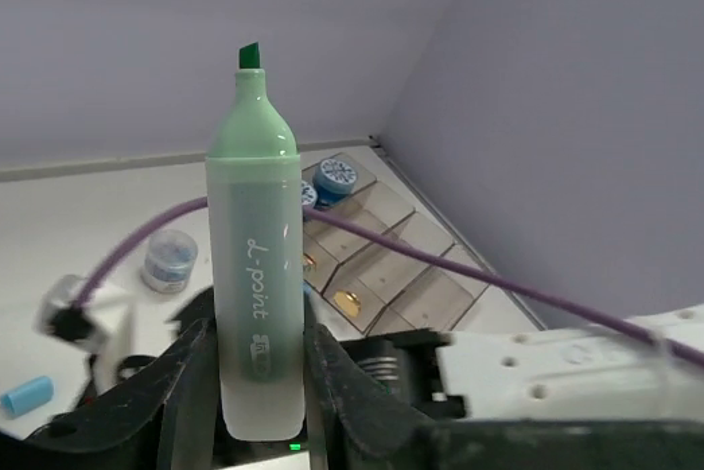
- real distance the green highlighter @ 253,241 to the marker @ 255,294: 14 mm
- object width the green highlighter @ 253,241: 23 mm
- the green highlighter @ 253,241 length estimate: 105 mm
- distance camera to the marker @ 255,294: 135 mm
